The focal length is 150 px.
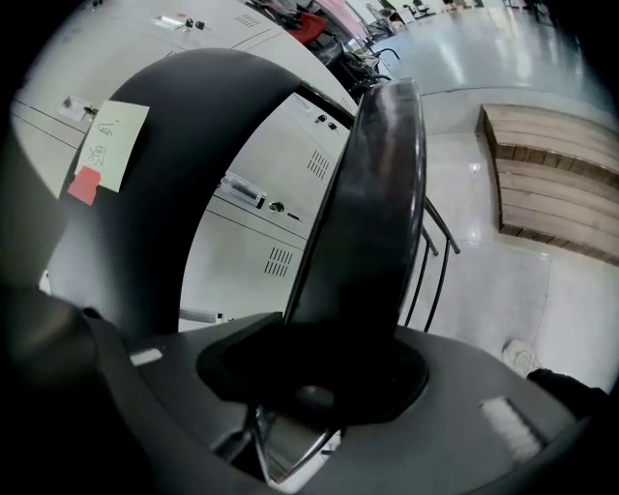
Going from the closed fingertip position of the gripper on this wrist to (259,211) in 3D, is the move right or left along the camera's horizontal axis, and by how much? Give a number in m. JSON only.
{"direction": "left", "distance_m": 0.106}

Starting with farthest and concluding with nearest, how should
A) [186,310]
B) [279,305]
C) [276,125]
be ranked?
[279,305] → [276,125] → [186,310]

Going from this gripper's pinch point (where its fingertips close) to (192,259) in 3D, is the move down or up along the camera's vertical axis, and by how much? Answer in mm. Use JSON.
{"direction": "up", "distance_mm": 24}

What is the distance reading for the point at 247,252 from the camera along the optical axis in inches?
11.58

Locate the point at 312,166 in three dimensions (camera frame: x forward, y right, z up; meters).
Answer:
(0.362, 0.000, 0.206)

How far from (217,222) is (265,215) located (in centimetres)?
10.1

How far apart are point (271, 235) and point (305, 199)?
0.420 ft

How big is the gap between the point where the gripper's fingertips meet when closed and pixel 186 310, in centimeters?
28.5

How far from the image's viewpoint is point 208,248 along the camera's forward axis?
9.52 inches

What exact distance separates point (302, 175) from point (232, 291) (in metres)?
0.32

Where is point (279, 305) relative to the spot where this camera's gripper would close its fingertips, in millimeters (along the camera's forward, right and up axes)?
(263, -84, -111)

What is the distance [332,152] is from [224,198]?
33.1 cm

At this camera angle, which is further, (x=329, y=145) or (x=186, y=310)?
(x=329, y=145)

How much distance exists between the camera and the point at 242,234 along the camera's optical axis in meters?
0.28

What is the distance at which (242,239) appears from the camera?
28.3 centimetres

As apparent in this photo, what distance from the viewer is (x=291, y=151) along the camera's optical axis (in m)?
0.32

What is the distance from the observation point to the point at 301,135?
12.67 inches

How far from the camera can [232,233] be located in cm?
26.8

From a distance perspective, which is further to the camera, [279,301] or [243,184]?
[279,301]

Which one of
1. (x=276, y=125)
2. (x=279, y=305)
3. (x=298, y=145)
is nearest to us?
(x=276, y=125)

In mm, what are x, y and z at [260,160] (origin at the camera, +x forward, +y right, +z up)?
(274, -111, 178)

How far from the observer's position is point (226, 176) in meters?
0.24

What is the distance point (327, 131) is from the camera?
1.215 ft

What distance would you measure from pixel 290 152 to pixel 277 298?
36.8cm

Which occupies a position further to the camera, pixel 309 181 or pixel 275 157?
pixel 309 181

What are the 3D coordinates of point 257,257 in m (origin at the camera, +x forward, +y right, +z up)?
(0.311, -0.122, -0.030)

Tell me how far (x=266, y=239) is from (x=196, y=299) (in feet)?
0.64
